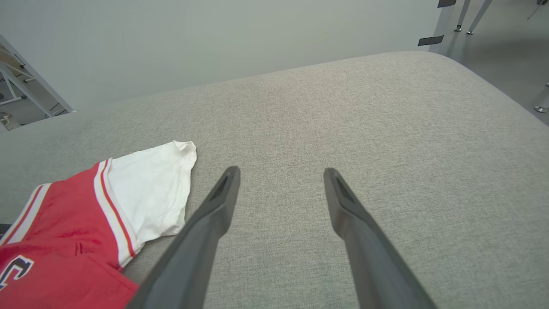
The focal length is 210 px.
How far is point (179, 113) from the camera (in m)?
0.345
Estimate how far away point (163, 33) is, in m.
0.540
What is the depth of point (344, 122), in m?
0.269
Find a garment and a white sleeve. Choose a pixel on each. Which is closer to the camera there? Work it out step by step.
Garment: at (79, 233), depth ≈ 20.8 cm
White sleeve: at (149, 173), depth ≈ 25.4 cm
Depths: 20.8 < 25.4
Answer: garment
